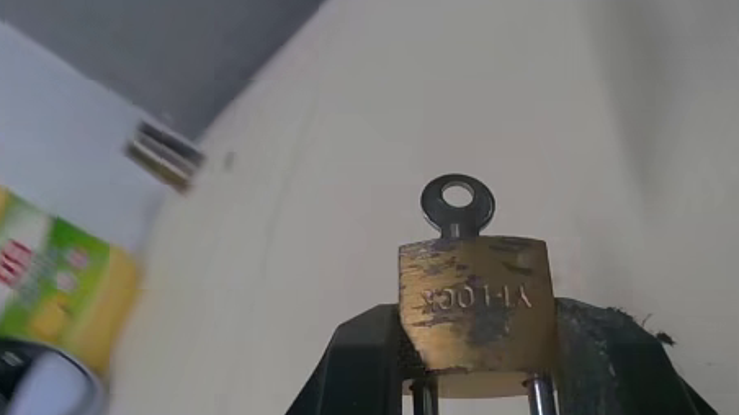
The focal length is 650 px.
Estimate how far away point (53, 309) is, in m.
0.555
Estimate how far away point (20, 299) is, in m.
0.538
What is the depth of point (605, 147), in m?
0.202
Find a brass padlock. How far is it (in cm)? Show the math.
Pixel: (476, 294)
Endpoints: (416, 348), (554, 342)
Size in pixels = sqrt((554 - 416)^2 + (348 - 342)^2) = 138 px
Actual size ≈ 2.0 cm
Distance from the camera = focal length * actual size / size in pixels = 650 * 2.0 / 138 = 9.4 cm
